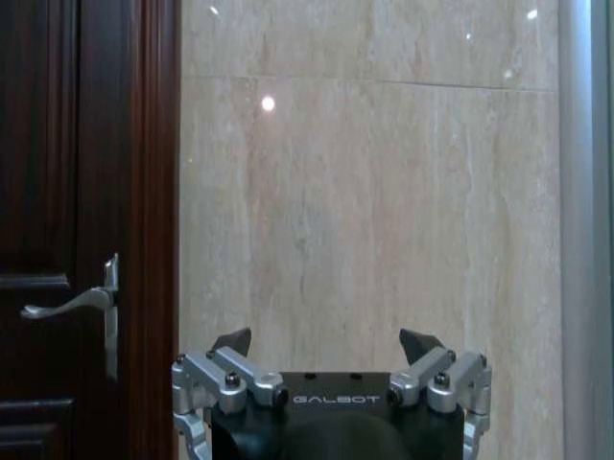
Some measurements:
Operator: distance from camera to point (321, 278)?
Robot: About 0.401 meters from the camera.
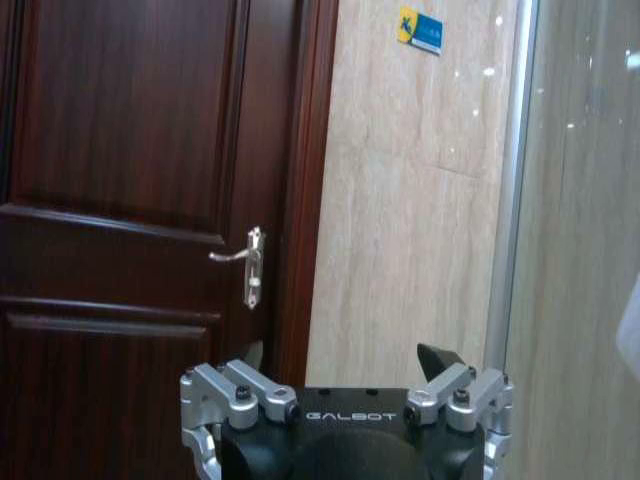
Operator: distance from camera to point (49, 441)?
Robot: About 0.703 meters from the camera.
